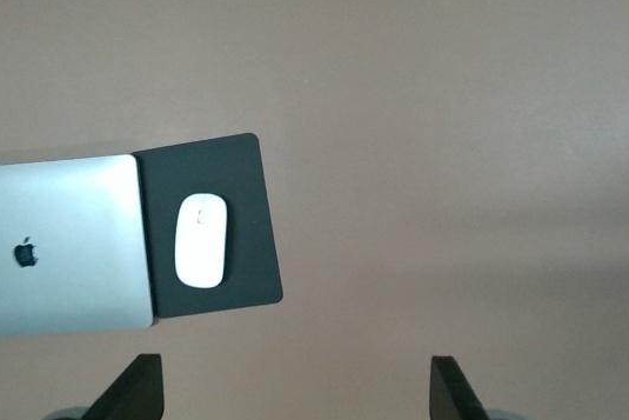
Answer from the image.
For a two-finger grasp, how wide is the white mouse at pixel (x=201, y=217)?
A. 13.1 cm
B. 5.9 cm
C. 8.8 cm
B.

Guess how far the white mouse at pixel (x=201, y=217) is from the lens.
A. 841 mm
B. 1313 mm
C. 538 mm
C.

